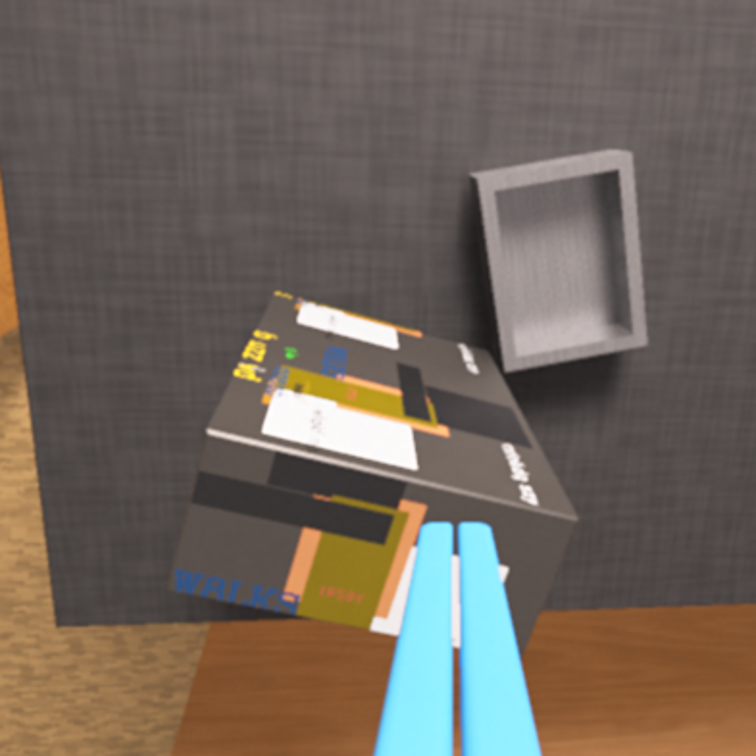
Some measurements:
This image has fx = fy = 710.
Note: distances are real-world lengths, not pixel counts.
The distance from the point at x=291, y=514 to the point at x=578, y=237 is 23.1 cm.
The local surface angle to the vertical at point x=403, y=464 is 0 deg.
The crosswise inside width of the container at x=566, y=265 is 6.4 cm.
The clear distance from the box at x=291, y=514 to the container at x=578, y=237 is 0.4 cm.
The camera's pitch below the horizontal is 70 deg.
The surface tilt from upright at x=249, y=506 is 90 deg.
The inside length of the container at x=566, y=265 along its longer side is 8.9 cm.
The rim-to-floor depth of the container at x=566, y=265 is 2.3 cm.
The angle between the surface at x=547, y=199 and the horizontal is 0 deg.
